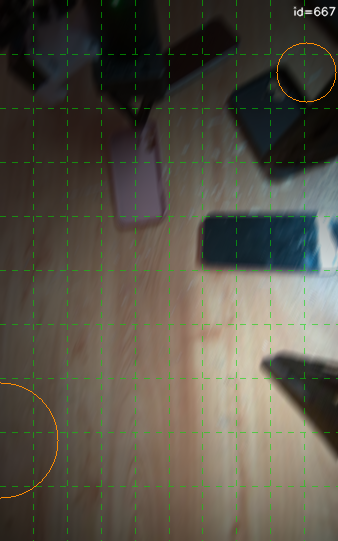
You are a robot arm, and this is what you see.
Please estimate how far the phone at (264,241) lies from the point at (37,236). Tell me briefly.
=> 340 millimetres
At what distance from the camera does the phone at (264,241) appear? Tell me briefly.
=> 237 millimetres.
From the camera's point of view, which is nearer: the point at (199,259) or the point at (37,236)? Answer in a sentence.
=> The point at (199,259) is the nearer one.
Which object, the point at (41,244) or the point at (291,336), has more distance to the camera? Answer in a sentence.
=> The point at (41,244) is further.
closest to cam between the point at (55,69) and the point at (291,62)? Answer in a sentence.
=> The point at (55,69) is nearer the lens.
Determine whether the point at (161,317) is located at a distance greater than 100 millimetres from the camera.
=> Yes.
